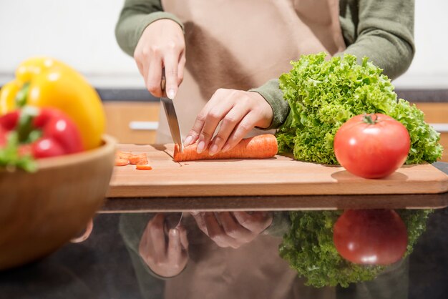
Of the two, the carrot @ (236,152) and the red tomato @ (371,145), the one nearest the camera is the red tomato.
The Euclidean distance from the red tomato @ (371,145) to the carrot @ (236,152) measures 219mm.
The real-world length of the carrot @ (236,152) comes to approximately 141mm.
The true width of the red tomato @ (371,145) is 90mm.
